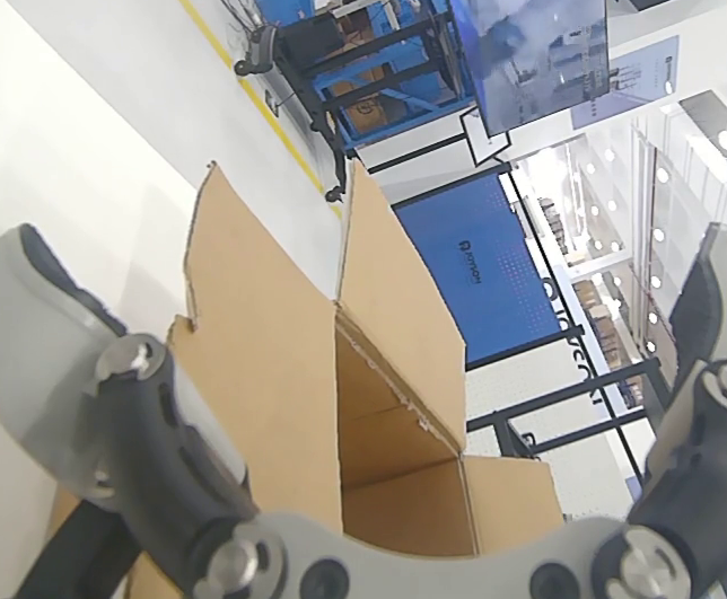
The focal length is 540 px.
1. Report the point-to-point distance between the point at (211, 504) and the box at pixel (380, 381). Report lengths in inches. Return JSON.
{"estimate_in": 12.6}
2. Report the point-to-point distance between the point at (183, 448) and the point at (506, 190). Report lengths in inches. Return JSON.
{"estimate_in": 162.8}
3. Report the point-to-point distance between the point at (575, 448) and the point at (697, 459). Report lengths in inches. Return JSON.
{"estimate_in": 132.4}
